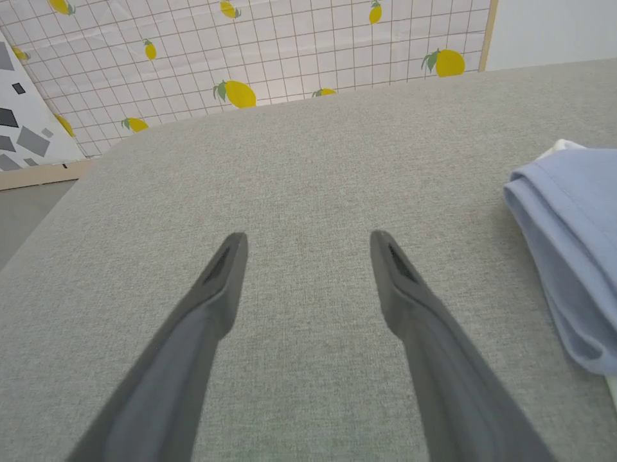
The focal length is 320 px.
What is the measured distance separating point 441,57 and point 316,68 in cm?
34.0

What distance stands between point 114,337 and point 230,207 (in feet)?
0.40

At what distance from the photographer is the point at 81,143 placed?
95.8 cm

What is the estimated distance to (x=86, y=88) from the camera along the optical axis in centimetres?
83.9

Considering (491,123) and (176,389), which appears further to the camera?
(491,123)

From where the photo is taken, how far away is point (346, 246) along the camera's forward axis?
206mm

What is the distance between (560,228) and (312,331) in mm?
136

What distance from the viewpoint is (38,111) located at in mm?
872

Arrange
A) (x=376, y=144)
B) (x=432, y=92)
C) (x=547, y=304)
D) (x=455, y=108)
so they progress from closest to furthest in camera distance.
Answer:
(x=547, y=304)
(x=376, y=144)
(x=455, y=108)
(x=432, y=92)

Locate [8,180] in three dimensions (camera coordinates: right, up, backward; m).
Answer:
(-1.083, 0.181, -1.048)

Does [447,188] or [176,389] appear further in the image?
[447,188]

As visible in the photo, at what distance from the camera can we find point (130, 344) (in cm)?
18.4

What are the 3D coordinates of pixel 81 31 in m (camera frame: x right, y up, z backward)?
(-0.579, 0.513, -0.739)

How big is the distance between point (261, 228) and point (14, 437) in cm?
18.6

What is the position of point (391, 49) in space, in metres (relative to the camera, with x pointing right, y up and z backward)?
(0.221, 0.484, -0.818)

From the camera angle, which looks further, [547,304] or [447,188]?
[447,188]

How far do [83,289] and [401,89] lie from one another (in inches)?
15.34

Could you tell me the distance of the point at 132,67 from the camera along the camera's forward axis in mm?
808

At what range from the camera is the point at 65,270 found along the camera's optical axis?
241 millimetres

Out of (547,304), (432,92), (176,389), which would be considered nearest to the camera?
(176,389)

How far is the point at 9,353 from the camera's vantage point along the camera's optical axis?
0.643ft

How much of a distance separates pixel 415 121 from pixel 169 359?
1.005ft

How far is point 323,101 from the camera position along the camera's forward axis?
0.39 metres
